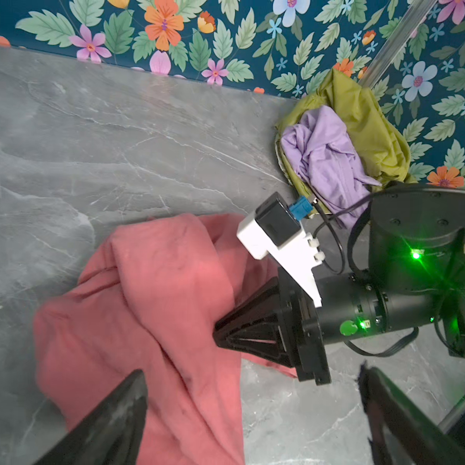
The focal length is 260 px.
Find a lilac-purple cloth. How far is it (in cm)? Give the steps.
Pixel: (321, 154)
Edges: (301, 117), (352, 203)
Size in pixels = √((352 - 301)² + (203 - 117)²) = 100 px
Actual size ≈ 19.3 cm
Depth = focal length × actual size / size in pixels = 260 × 19.3 / 100 = 50.2 cm
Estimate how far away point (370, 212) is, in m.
0.196
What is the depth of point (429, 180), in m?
0.704
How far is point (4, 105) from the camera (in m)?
0.350
